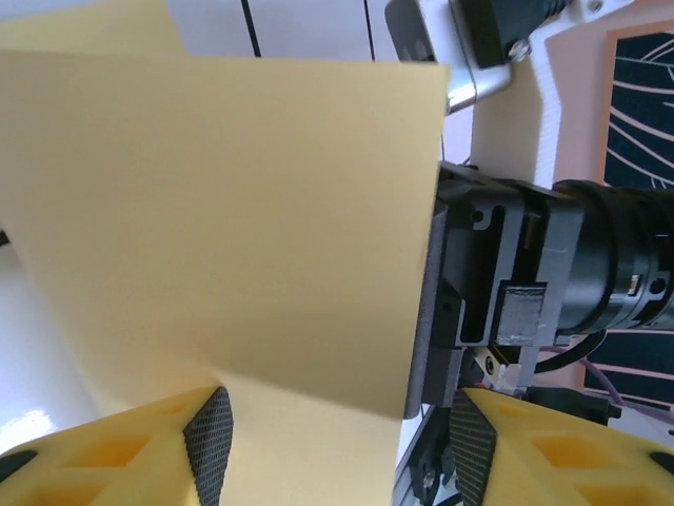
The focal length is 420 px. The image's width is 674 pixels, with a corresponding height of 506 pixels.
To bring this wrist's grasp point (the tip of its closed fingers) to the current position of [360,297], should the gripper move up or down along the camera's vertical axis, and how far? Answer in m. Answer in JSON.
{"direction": "up", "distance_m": 0.026}

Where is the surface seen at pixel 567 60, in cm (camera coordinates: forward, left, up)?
(50.7, -28.5, 23.9)

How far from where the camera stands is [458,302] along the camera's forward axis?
11.1cm

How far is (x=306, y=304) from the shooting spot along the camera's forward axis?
0.266ft

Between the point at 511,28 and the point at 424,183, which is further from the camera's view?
the point at 511,28

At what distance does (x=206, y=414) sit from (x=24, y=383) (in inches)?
2.98

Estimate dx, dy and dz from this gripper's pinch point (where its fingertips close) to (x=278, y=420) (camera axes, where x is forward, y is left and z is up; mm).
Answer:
(2, 14, -4)

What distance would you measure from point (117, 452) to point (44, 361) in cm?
7.3

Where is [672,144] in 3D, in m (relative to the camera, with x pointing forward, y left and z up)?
(0.498, -0.407, 0.133)

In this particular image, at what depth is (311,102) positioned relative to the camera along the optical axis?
0.06m

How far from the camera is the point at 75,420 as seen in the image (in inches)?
5.23

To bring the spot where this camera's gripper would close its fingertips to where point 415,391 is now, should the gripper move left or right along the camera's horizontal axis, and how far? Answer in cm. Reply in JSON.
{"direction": "right", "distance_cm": 2.1}

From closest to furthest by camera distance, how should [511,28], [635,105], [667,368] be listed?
[511,28]
[635,105]
[667,368]

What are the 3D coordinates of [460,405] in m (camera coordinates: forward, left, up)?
(0.090, -0.027, -0.033)

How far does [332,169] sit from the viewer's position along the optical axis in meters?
0.07

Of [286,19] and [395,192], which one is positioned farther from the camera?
[286,19]

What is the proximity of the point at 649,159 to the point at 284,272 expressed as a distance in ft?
1.99

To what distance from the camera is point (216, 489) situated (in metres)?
0.09

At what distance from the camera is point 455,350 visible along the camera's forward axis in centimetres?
11.6

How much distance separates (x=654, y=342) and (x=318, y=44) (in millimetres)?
681

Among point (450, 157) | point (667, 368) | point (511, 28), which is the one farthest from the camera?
point (667, 368)

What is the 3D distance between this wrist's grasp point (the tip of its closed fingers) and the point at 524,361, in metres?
0.06

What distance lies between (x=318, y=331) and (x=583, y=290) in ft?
0.34

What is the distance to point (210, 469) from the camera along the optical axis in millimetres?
84

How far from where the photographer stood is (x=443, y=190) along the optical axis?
0.372 ft

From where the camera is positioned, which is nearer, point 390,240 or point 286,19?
point 390,240

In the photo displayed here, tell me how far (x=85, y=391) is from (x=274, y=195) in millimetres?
109
